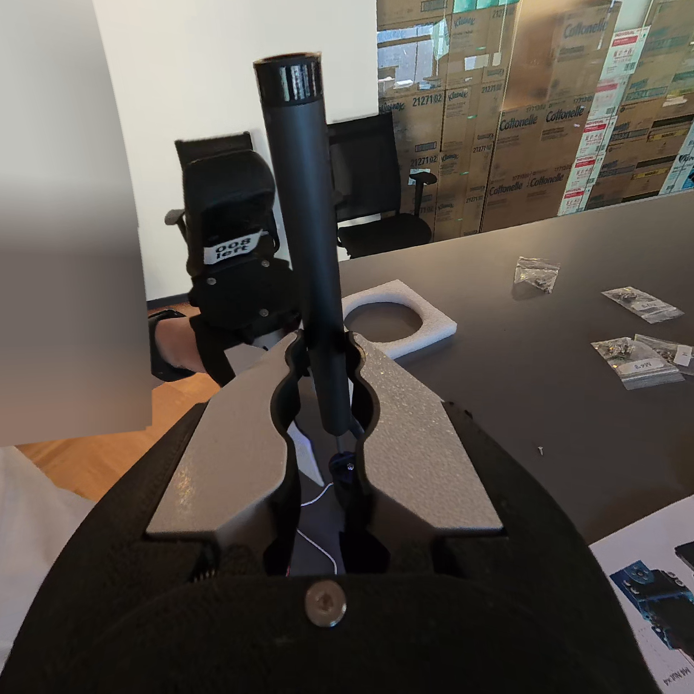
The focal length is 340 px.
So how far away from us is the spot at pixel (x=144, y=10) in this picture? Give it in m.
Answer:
1.68
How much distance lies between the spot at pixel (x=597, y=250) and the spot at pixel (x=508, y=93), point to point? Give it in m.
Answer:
2.55
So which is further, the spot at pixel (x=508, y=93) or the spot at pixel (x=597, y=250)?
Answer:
spot at pixel (x=508, y=93)
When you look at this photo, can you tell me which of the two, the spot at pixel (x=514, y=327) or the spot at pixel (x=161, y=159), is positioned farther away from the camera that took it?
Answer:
spot at pixel (x=161, y=159)
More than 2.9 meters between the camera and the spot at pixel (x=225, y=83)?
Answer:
no
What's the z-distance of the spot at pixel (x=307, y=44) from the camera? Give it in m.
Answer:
1.91
